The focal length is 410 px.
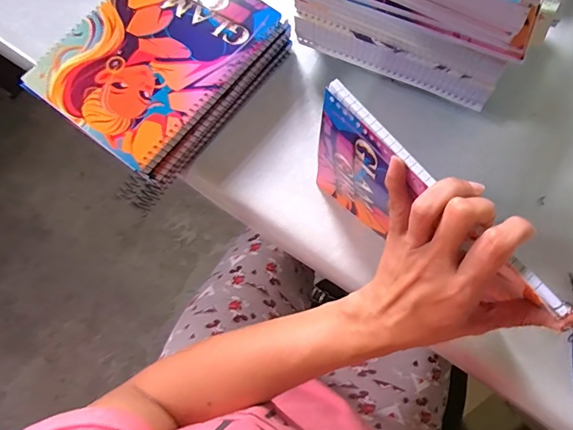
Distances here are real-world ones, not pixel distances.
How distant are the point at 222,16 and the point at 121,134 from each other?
0.471 feet

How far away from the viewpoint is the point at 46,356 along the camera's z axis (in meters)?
1.24

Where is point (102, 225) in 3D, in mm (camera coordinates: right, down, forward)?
(-483, 25, 1233)

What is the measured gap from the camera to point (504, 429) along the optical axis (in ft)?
3.39

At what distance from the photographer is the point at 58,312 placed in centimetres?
126.7

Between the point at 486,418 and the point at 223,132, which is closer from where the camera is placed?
the point at 223,132

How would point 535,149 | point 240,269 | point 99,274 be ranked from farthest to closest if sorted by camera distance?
point 99,274 > point 240,269 > point 535,149

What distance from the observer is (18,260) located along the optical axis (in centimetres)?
133.7

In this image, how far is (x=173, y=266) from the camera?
4.049 feet

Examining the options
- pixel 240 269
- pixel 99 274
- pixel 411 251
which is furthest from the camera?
pixel 99 274

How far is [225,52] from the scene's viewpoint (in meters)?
0.39

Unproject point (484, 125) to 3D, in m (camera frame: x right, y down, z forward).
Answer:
(0.199, -0.090, 0.377)

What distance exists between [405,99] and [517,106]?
0.374 feet

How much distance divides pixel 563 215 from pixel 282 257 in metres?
0.36

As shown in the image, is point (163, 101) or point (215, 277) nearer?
point (163, 101)

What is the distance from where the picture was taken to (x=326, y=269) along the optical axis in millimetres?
385

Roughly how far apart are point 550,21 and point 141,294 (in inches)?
46.44

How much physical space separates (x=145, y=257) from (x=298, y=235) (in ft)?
3.04

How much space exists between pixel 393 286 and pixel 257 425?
0.416 ft

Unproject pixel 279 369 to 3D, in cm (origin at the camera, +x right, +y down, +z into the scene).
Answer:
(-0.2, 11.0, 30.7)

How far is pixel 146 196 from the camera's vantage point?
394mm

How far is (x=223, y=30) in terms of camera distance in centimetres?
39.4
